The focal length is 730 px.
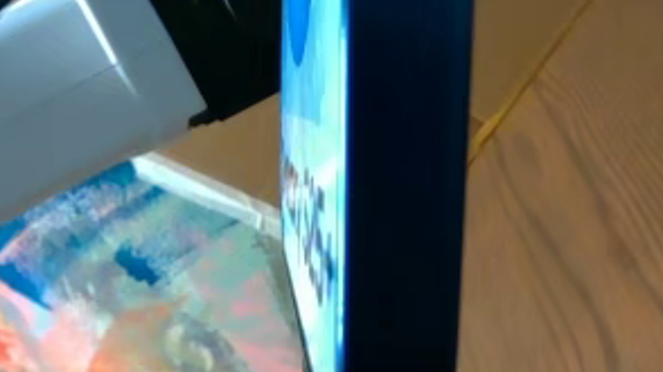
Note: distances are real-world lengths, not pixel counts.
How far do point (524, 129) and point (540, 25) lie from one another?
0.105 m

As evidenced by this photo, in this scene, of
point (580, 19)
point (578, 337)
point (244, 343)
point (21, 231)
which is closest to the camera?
point (578, 337)

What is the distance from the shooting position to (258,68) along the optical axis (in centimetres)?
20.9

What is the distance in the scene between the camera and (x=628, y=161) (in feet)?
1.747

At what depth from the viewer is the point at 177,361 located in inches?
38.21

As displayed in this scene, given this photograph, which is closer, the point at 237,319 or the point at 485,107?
the point at 485,107

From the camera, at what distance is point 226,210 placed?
848 millimetres

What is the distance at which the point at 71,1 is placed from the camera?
7.88 inches

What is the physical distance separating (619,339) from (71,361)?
30.08 inches

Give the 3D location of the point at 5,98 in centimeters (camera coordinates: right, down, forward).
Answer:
(-9.2, -2.5, 20.5)

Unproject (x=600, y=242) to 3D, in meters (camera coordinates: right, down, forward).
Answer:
(0.190, 0.040, 0.519)

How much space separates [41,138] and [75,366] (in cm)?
86.2

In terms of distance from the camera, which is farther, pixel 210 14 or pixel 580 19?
pixel 580 19

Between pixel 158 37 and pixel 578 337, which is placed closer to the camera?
pixel 158 37

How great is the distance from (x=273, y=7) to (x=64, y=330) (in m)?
0.861

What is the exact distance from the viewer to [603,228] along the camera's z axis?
0.525 m

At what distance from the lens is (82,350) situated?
96.9cm

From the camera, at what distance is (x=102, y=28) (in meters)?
0.202

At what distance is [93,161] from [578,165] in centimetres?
46.3

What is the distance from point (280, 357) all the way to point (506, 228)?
41.9 cm

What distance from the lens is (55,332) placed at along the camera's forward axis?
955mm

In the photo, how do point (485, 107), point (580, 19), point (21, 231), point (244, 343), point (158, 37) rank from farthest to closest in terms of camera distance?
1. point (244, 343)
2. point (21, 231)
3. point (485, 107)
4. point (580, 19)
5. point (158, 37)

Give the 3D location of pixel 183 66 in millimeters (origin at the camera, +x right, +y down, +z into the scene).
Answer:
(-42, -33, 207)
